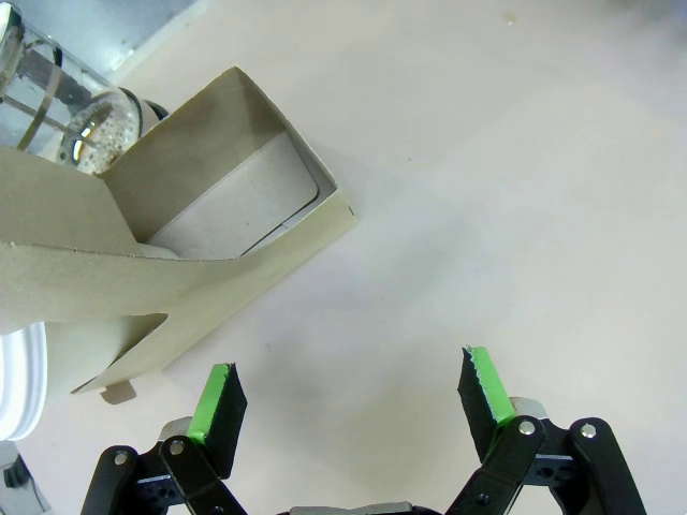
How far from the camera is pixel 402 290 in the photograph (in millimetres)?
242

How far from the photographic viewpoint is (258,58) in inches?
10.63

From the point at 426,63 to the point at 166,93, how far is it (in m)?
0.209

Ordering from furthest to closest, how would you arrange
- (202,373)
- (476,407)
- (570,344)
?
1. (202,373)
2. (570,344)
3. (476,407)

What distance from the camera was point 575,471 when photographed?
0.269 feet

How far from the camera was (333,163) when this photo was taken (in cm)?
25.4

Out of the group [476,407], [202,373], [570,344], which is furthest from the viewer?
[202,373]

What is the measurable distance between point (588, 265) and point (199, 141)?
25.8 cm

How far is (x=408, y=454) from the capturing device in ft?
0.762

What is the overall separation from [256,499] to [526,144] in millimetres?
316

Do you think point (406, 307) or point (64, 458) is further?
point (64, 458)

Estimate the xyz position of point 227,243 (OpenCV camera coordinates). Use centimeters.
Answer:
(-8.0, -1.4, 26.1)

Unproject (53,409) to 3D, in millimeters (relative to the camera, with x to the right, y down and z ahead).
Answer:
(-276, 139, 278)

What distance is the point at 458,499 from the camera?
2.85 inches

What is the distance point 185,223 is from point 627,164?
0.327 m

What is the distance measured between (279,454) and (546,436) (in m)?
0.203

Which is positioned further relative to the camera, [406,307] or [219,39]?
[219,39]

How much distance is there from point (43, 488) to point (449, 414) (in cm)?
42.3

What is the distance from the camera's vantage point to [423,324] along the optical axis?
9.36 inches

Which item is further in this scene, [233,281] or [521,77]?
[521,77]

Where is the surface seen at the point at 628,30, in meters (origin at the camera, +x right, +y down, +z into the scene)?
(0.247, -0.202, 0.226)

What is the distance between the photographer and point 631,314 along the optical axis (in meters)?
0.215

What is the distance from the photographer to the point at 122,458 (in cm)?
8.5
